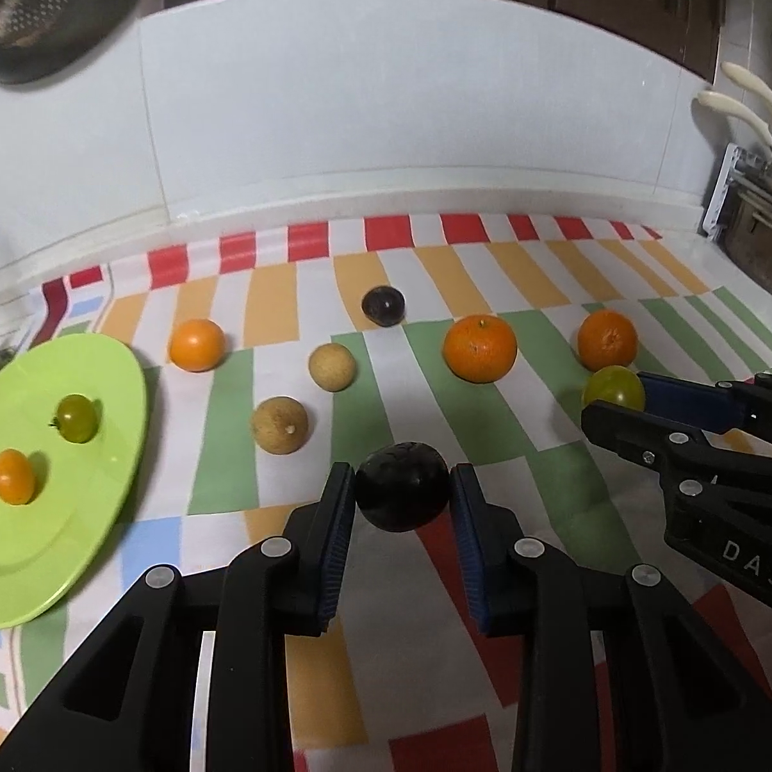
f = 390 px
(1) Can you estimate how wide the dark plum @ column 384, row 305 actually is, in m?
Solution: 0.028m
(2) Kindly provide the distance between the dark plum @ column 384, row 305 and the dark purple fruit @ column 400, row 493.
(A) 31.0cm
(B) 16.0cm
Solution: B
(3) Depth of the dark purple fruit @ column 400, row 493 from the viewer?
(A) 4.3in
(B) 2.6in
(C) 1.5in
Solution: A
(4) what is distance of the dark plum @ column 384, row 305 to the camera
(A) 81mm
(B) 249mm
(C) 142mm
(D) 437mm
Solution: B
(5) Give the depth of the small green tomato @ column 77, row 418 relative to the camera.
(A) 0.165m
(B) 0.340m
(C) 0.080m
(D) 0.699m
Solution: A
